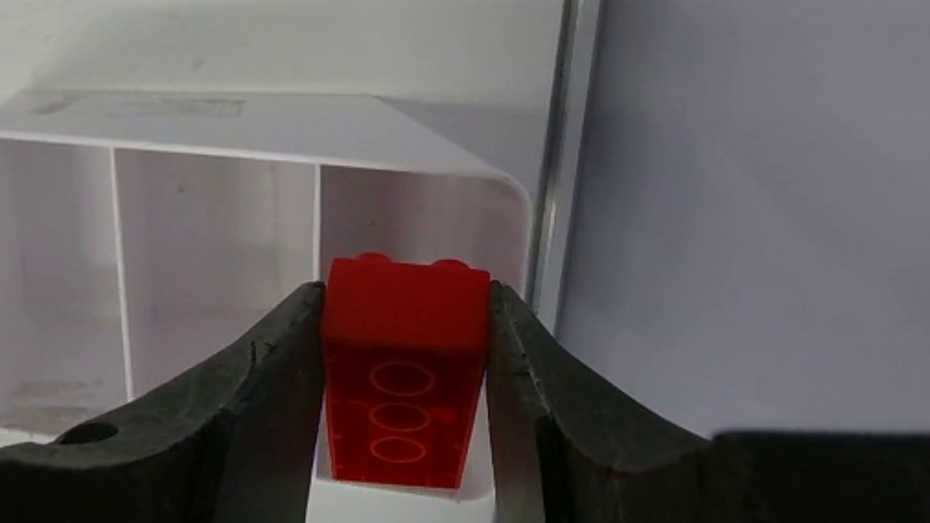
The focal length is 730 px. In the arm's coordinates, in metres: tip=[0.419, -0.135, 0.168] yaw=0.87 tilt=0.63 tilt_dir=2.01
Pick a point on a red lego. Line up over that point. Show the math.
Red lego: at (402, 389)
Spot straight below the gripper: (405, 299)
Error right in the image ~ -0.003 m
Error up in the image ~ -0.015 m
Image right, in the arm's axes = (cos(yaw), sin(yaw)) = (cos(0.87), sin(0.87)) = (0.645, 0.764)
Image up, in the arm's axes = (-sin(yaw), cos(yaw)) = (-0.764, 0.645)
Move = error right * image right + error up * image up = -0.003 * (0.645, 0.764) + (-0.015) * (-0.764, 0.645) = (0.010, -0.012) m
Goal = tip + move = (0.419, -0.135) + (0.010, -0.012) = (0.429, -0.147) m
Distance to move = sqrt(0.010**2 + (-0.012)**2) = 0.016 m
Lined up already (within 0.02 m)? 0.016 < 0.02, so yes
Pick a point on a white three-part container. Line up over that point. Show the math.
White three-part container: at (197, 111)
Spot straight below the gripper: (405, 299)
Error right in the image ~ -0.040 m
Error up in the image ~ 0.023 m
Image right, in the arm's axes = (cos(yaw), sin(yaw)) = (cos(0.87), sin(0.87)) = (0.645, 0.764)
Image up, in the arm's axes = (-sin(yaw), cos(yaw)) = (-0.764, 0.645)
Move = error right * image right + error up * image up = -0.040 * (0.645, 0.764) + 0.023 * (-0.764, 0.645) = (-0.043, -0.016) m
Goal = tip + move = (0.419, -0.135) + (-0.043, -0.016) = (0.376, -0.151) m
Distance to move = sqrt((-0.043)**2 + (-0.016)**2) = 0.046 m
Lined up already (within 0.02 m)? 0.046 >= 0.02, so no
